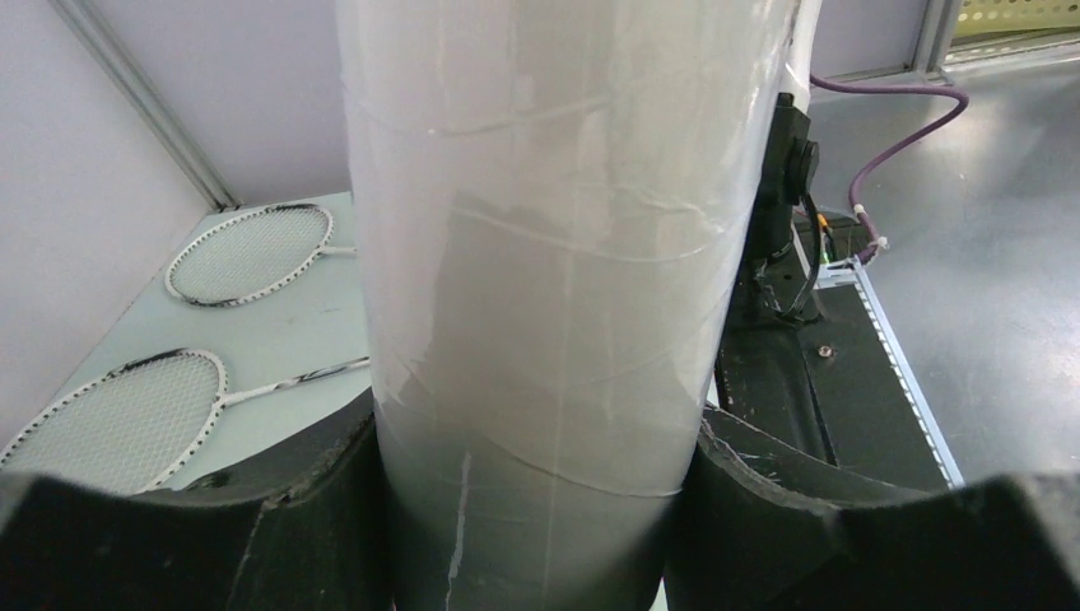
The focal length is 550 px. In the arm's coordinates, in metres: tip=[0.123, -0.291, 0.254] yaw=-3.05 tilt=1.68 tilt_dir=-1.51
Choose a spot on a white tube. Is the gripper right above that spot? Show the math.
White tube: pixel (561, 120)
Spot straight below the gripper: below the picture
Gap right in the picture ≈ 0.025 m
Gap up in the picture ≈ -0.041 m (measured parallel to the ground, though from here the point appears above the landing spot)
Picture right, in the arm's axes = (cos(yaw), sin(yaw)) = (cos(-3.05), sin(-3.05)) = (-0.996, -0.091)
Picture up, in the arm's axes = (-sin(yaw), cos(yaw)) = (0.091, -0.996)
Move = gap right × picture right + gap up × picture up = 0.025 × (-0.996, -0.091) + (-0.041) × (0.091, -0.996) = (-0.029, 0.039) m
Goal = tip + move = (0.123, -0.291) + (-0.029, 0.039) = (0.094, -0.252) m
Length of the move = √((-0.029)² + 0.039²) = 0.049 m
Lined up (within 0.02 m)? 0.049 ≥ 0.02, so no
